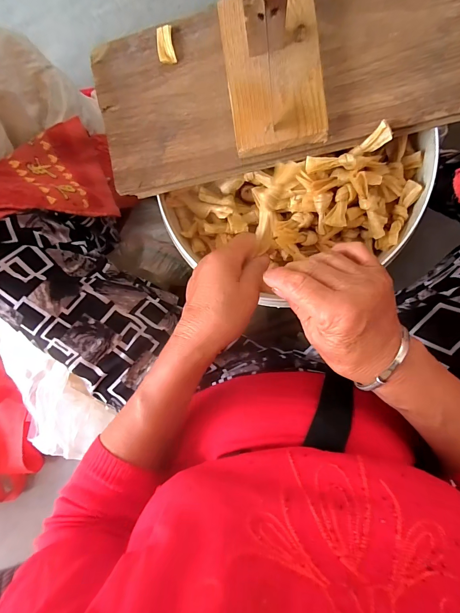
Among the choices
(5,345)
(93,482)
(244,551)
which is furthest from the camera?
(5,345)

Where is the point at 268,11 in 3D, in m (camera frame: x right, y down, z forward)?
(0.030, -0.229, 0.251)

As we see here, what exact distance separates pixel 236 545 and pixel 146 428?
0.121 metres

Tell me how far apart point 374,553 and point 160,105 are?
434mm

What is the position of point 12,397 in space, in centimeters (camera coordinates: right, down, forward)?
(-49.1, 20.4, 73.1)

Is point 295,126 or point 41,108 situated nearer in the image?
point 295,126

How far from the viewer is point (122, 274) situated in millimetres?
441

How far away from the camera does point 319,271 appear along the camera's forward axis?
0.841 feet

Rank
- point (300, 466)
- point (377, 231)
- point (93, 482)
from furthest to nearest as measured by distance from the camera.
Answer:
1. point (377, 231)
2. point (93, 482)
3. point (300, 466)

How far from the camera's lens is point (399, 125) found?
31.8 centimetres

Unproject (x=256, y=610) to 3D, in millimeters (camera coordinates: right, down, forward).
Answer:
(13, 152, 162)

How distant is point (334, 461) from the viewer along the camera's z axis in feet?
0.776

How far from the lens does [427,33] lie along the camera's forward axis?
30.3cm

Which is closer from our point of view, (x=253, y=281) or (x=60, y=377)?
(x=253, y=281)

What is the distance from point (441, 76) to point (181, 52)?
0.260 m

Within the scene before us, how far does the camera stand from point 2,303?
36.3cm

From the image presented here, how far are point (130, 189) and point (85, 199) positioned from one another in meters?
0.103

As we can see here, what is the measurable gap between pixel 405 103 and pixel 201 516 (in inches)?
15.65

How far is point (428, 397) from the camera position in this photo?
25.5 centimetres

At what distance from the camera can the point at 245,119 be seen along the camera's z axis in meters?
0.320

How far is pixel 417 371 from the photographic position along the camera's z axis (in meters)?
0.256

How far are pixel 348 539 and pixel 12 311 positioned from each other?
15.12 inches

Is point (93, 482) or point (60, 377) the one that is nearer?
point (93, 482)
